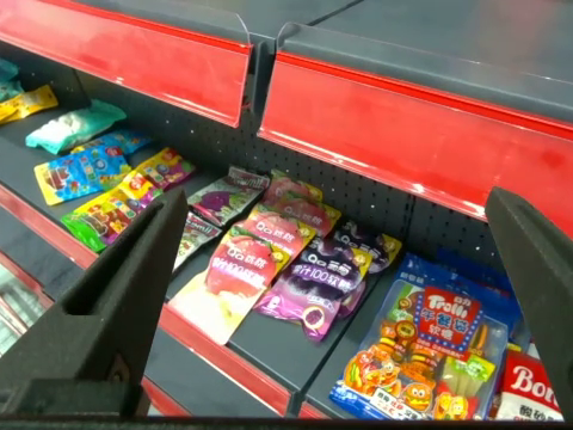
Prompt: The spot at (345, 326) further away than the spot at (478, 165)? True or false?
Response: true

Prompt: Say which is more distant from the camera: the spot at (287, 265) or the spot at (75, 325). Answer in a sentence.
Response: Measured from the camera, the farther of the spot at (287, 265) and the spot at (75, 325) is the spot at (287, 265).

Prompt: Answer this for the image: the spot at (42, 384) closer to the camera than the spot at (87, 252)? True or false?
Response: true

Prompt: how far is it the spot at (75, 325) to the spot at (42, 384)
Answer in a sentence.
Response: distance from the spot at (75, 325) to the spot at (42, 384) is roughly 1.2 cm

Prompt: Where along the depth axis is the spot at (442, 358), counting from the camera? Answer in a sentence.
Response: By my estimate, the spot at (442, 358) is 47.3 cm from the camera.

